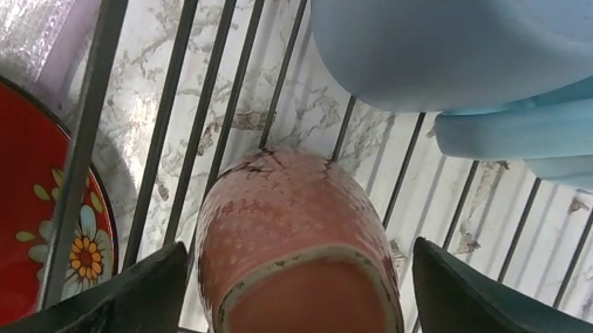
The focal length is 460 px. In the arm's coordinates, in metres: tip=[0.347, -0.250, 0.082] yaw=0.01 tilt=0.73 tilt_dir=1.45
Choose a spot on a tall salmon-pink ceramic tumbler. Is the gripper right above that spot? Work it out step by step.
Tall salmon-pink ceramic tumbler: at (298, 278)
Going straight down, the gripper lands at: (298, 254)
Gap right in the image ≈ -0.004 m
Gap up in the image ≈ 0.008 m, after correcting for the viewing angle (in raw pixels, the point is below the landing spot)
Image right, in the arm's axes = (cos(yaw), sin(yaw)) = (cos(0.01), sin(0.01)) = (1.000, 0.010)
Image up, in the arm's axes = (-sin(yaw), cos(yaw)) = (-0.010, 1.000)
Move = gap right × image right + gap up × image up = -0.004 × (1.000, 0.010) + 0.008 × (-0.010, 1.000) = (-0.004, 0.008) m
Goal = tip + move = (0.347, -0.250) + (-0.004, 0.008) = (0.343, -0.242) m
Length of the move = √((-0.004)² + 0.008²) = 0.009 m
Lined up (within 0.02 m)? 0.009 < 0.02, so yes
